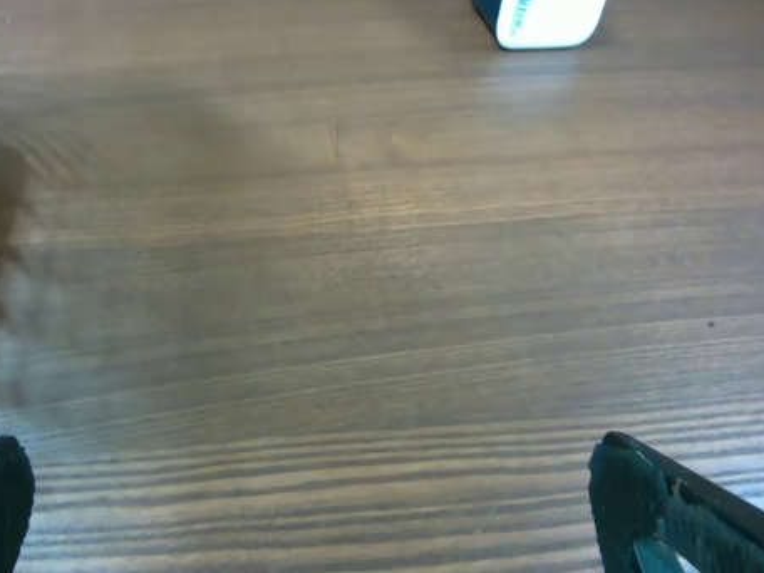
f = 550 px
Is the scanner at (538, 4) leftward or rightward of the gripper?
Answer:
right
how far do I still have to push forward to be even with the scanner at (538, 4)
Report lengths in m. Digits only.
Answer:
0.401
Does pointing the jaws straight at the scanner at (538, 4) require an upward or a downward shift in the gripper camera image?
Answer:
up
